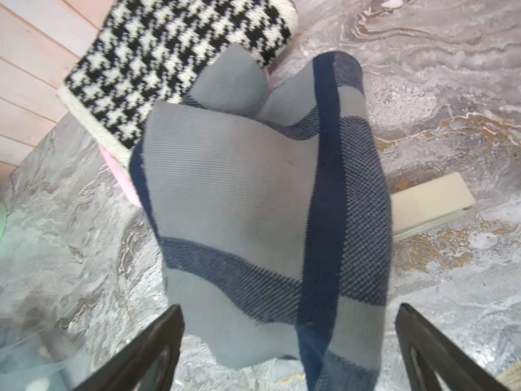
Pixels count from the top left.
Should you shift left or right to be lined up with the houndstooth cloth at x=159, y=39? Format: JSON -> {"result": "left"}
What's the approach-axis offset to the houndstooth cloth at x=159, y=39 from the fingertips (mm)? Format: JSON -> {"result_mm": 207}
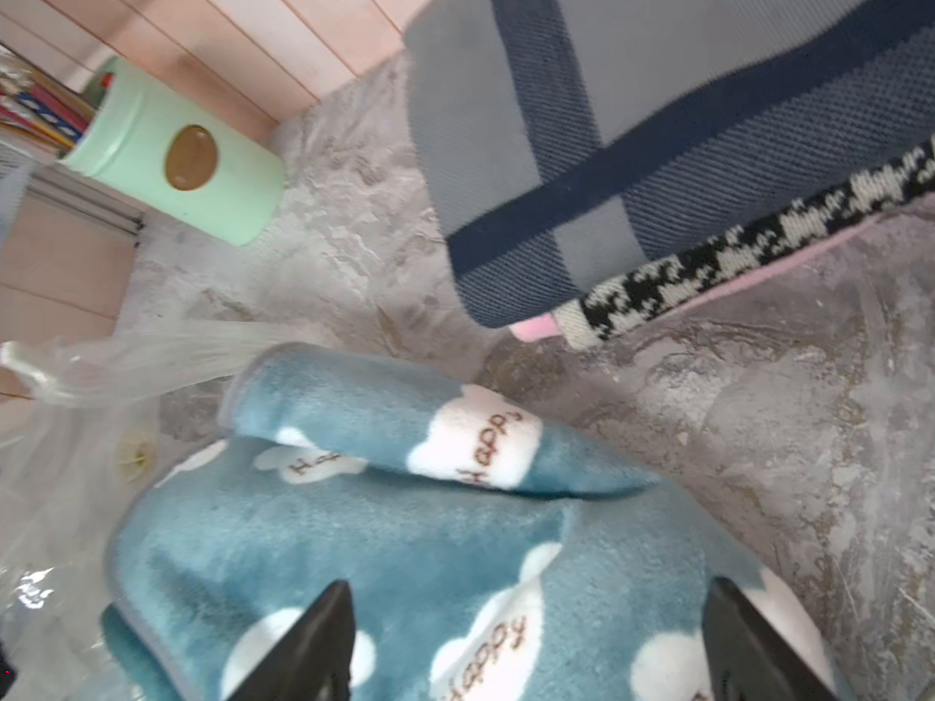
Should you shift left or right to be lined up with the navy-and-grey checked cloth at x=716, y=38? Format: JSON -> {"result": "right"}
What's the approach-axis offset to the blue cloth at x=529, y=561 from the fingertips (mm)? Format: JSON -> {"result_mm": 75}
